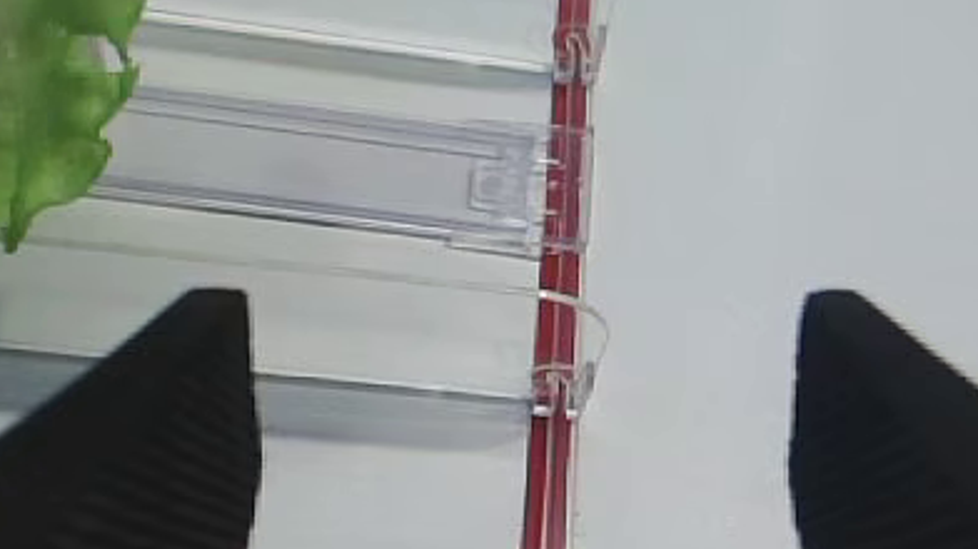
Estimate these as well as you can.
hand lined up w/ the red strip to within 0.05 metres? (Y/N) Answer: N
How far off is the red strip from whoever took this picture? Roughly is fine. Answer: 0.29 metres
